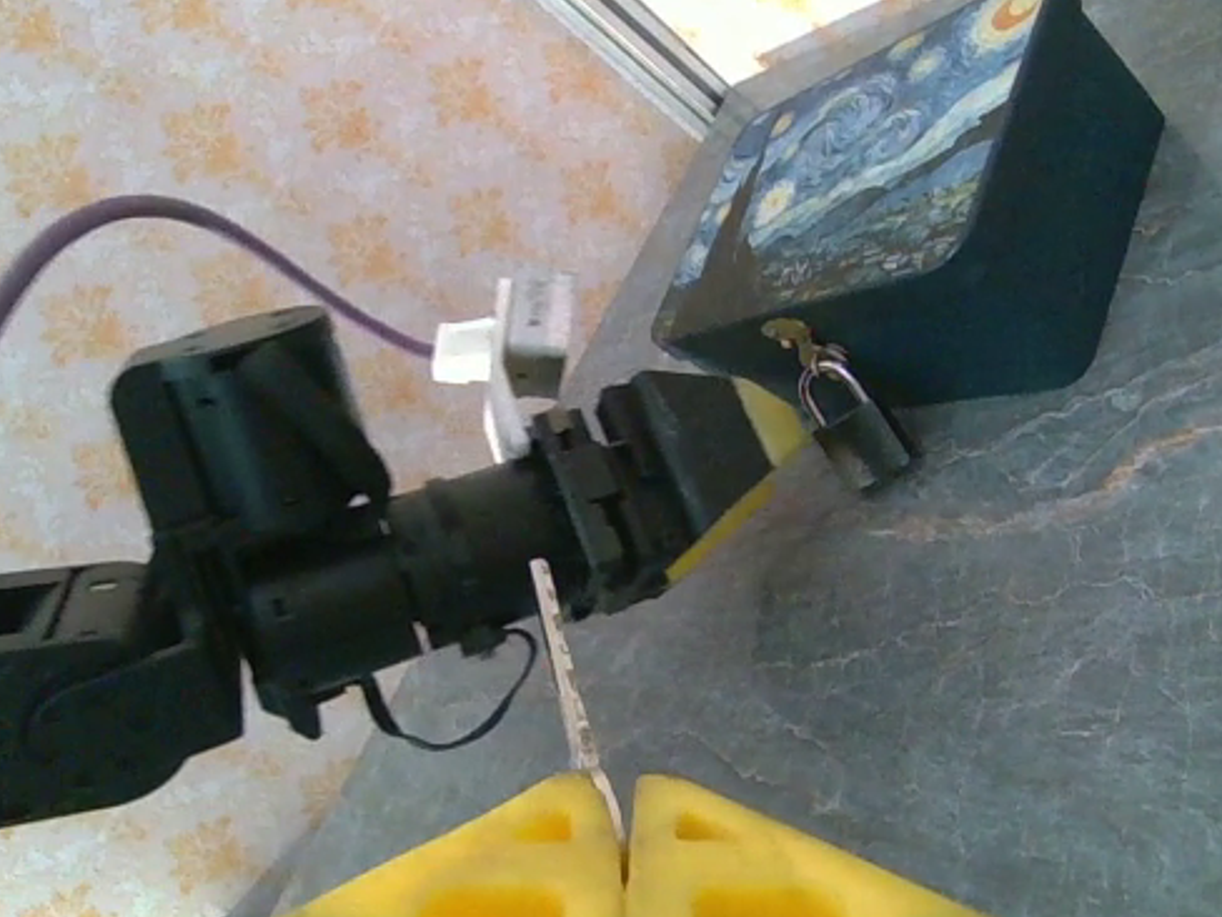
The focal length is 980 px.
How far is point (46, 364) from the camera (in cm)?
62.0
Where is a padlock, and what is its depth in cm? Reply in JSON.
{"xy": [867, 444], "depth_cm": 36.9}
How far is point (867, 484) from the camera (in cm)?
37.8
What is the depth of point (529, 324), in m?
0.365
